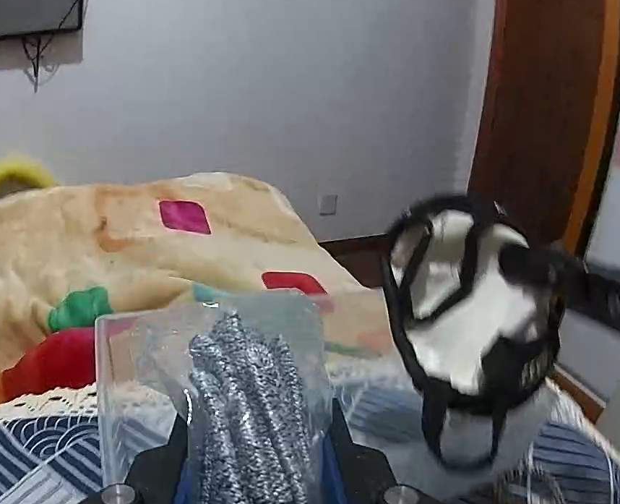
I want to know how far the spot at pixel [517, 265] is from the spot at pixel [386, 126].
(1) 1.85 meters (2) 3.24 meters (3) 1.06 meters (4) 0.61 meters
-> 1
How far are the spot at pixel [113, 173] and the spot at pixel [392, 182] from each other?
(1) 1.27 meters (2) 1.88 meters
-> 1
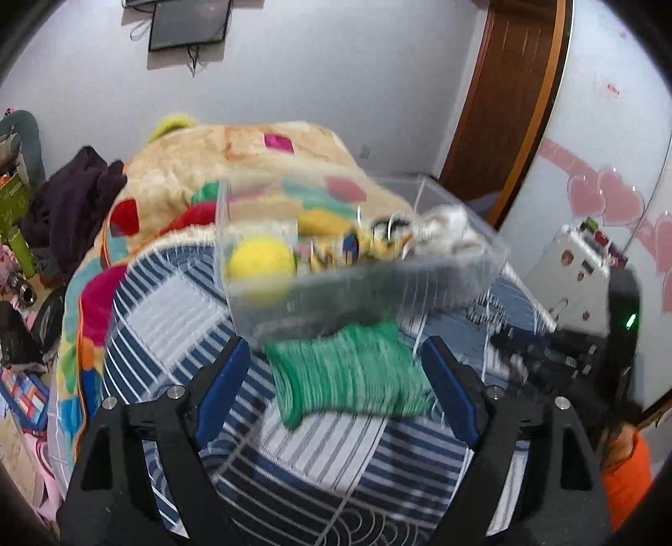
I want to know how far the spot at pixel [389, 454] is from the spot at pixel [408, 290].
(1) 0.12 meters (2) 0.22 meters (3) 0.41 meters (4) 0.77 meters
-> 1
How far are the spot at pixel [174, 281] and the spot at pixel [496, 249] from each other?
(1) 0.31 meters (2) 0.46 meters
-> 1
